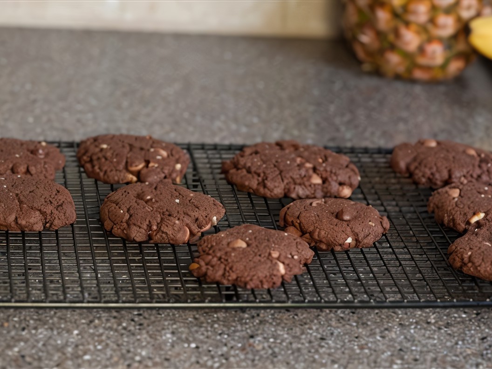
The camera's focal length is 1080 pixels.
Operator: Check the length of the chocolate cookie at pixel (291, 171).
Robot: 93 millimetres.
